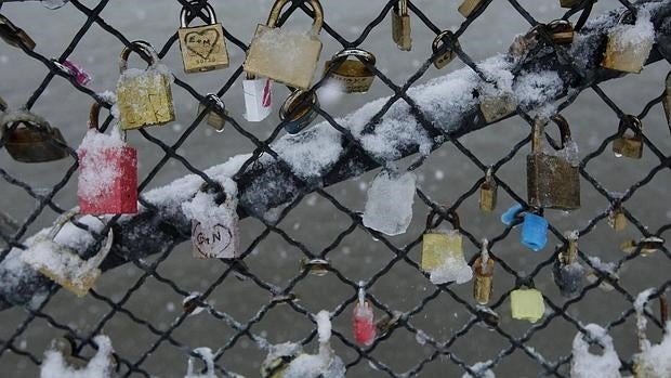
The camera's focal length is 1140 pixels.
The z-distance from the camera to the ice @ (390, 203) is 85.0 cm.
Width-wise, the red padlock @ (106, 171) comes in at 4.0 cm.
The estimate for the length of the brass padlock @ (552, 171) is 6.5 cm.
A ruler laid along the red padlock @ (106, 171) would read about 7.7 cm.
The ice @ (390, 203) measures 3.4 cm across.
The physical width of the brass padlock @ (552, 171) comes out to 3.7 cm.
